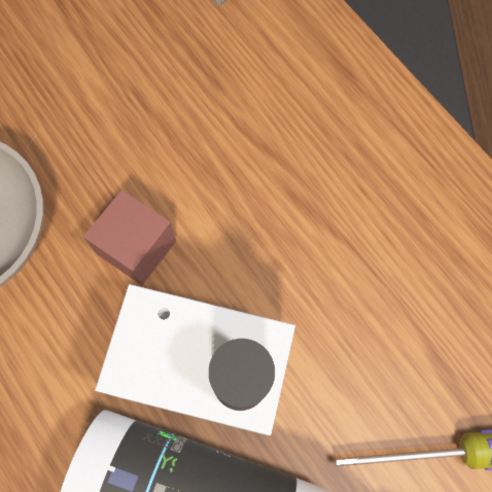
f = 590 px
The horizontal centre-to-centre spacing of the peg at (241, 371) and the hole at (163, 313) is 4 centimeters.
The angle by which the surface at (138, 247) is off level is 0 degrees.
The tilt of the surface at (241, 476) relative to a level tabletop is 50 degrees.
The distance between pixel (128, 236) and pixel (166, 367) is 8 centimeters.
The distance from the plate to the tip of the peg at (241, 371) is 4 centimeters.
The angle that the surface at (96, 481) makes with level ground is 3 degrees.
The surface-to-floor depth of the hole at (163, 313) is 1 centimeter.
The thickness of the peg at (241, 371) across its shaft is 2 centimeters.
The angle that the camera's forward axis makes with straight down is 17 degrees.
